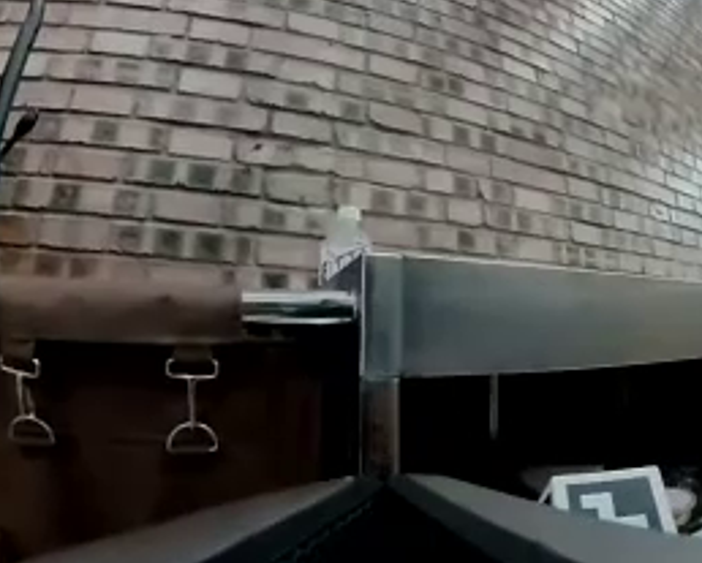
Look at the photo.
(1) Is point (439,197) less than 100 cm from the camera? Return a boolean.
Solution: true
(2) How much farther from the camera is point (676,66) than point (63,327) (centimetres)? Just the number.
Solution: 104.6
(3) What's the distance from my viewpoint to point (327,210) (centimetres)? Just the number.
Solution: 73.8
(4) What's the depth of point (134,523) in this frame (centimetres)? Just the number.
Solution: 22.7
(5) Point (488,17) is how far from the camera (centimetres)? Just the number.
Solution: 93.5
(6) Estimate the camera's range to point (140,398). I need it in centimetres. Just the number.
Solution: 22.8
